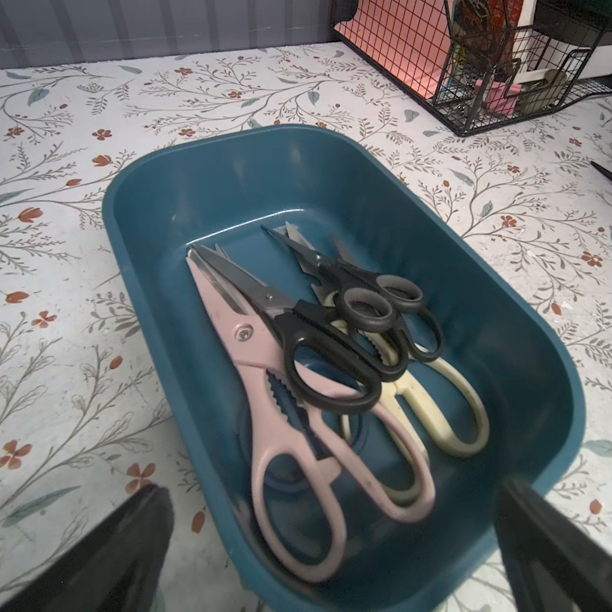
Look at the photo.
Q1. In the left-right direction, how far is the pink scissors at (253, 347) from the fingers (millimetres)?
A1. Approximately 42 millimetres to the left.

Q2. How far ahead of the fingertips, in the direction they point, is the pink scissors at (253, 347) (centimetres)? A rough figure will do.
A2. The pink scissors at (253, 347) is 10 centimetres ahead.

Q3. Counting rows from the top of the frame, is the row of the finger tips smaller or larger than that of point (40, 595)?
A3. The row number is smaller for the finger tips.

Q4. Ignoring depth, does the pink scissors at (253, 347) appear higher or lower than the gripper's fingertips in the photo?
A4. The pink scissors at (253, 347) is higher in the photo.

